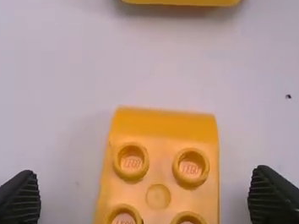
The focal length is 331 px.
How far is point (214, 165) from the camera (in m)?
0.09
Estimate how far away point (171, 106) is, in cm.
12.1
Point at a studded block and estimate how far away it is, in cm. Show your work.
Location: (159, 199)
Endpoints: (100, 186), (219, 186)
Apparent span = 219 - 100 = 119 px
Real span ≈ 3.0 cm
Distance from the camera = focal length · real span / apparent span = 331 · 3.0 / 119 = 8.3 cm
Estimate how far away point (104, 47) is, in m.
0.14
